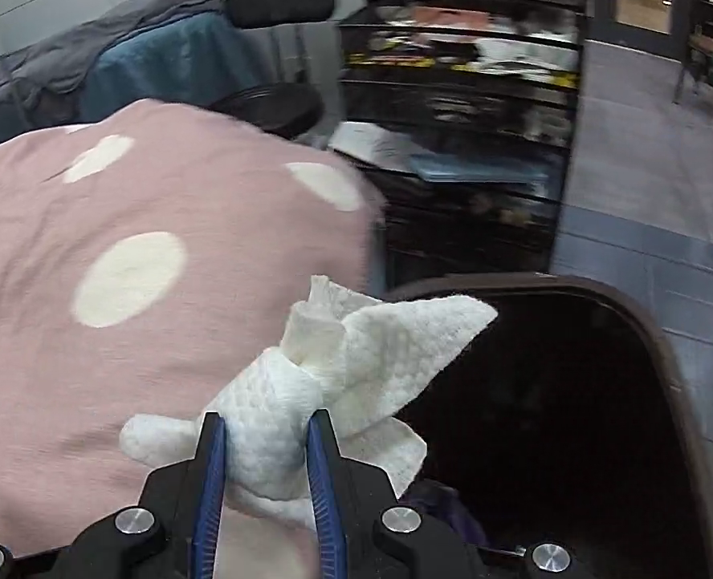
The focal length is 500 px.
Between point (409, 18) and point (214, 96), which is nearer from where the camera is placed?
point (409, 18)

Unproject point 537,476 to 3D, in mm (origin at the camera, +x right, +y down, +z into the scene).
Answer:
(175, 170, 418)

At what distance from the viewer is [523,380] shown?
0.354 m

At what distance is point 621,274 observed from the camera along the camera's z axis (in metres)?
1.268

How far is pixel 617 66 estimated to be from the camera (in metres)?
2.885

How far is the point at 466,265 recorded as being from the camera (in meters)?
0.776

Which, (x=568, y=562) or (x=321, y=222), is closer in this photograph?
(x=568, y=562)

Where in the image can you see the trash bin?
(690,429)

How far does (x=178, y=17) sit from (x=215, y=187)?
3.145 feet

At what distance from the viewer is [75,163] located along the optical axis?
1.201 ft

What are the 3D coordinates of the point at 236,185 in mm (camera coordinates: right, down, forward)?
(-79, -71, 321)

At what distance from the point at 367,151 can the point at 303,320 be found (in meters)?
0.650

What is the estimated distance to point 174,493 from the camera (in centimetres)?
7.6

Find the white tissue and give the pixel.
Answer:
(338, 381)

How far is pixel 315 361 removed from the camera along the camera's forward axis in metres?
0.110

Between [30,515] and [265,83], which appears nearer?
[30,515]

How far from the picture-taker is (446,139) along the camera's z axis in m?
0.804

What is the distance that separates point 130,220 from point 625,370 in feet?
1.115

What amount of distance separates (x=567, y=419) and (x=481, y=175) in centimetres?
43.9
